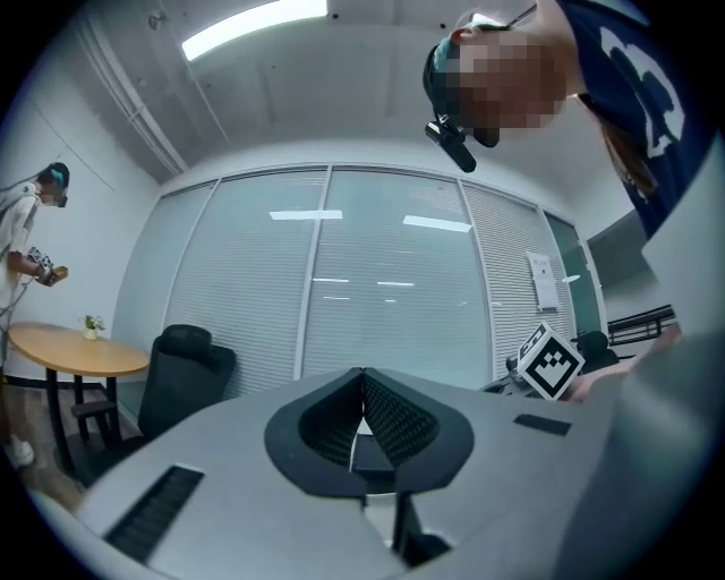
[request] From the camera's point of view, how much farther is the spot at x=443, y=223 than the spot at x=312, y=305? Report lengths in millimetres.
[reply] Approx. 192 mm
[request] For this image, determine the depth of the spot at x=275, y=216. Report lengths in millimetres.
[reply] Approx. 1069 mm
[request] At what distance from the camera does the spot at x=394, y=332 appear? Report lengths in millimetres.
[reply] Approx. 881 mm
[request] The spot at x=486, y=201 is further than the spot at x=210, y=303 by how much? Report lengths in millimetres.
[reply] Approx. 332 mm
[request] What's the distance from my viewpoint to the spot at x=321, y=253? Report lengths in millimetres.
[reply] Approx. 998 mm
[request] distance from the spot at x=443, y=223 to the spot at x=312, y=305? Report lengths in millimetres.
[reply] Approx. 1029 mm
